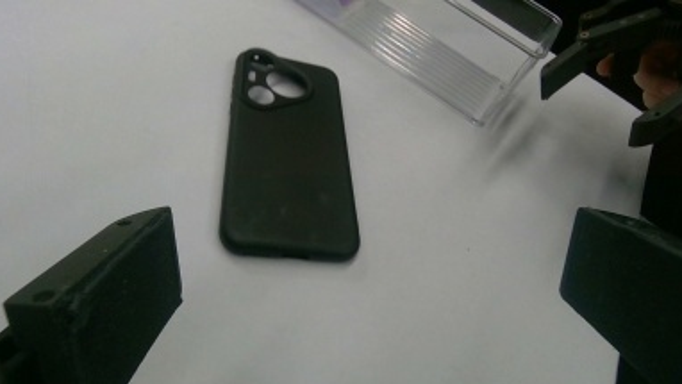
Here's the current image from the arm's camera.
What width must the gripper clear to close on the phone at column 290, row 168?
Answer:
0.077 m
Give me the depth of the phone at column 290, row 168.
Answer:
0.234 m
